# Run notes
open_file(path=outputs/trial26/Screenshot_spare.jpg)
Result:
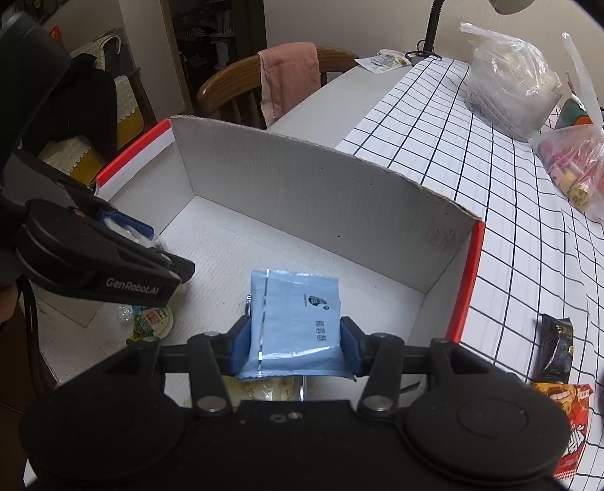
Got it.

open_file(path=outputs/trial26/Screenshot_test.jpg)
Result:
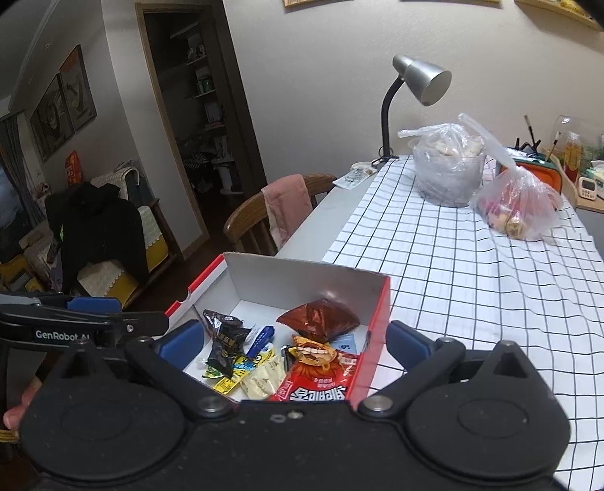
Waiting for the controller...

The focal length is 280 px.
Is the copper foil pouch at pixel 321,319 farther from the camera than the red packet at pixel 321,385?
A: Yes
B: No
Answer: A
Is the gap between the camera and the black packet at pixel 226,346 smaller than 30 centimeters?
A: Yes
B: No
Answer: B
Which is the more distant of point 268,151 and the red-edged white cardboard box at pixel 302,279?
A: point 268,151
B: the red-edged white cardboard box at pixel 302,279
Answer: A
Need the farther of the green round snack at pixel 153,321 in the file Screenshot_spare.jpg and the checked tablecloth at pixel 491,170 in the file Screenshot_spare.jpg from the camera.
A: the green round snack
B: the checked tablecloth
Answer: B
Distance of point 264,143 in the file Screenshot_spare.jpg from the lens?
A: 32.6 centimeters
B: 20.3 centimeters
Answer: B
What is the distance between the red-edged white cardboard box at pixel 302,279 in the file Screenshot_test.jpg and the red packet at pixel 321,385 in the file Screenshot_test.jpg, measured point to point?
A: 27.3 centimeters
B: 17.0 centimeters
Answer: B
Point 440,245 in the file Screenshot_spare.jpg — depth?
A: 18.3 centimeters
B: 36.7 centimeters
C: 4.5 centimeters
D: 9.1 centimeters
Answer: A
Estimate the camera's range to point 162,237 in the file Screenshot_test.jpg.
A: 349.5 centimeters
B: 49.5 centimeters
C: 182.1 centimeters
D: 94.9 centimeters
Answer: C
